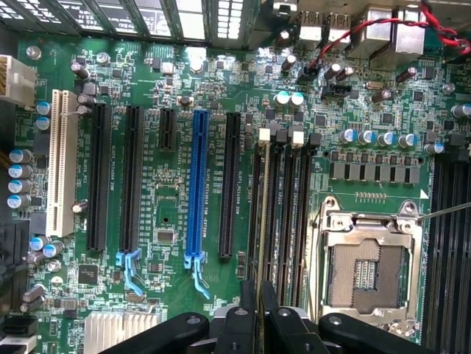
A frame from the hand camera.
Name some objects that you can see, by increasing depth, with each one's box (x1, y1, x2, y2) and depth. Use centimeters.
1. silver heatsink: [84, 311, 161, 354]; 18.0 cm
2. green motherboard: [14, 35, 467, 354]; 19.5 cm

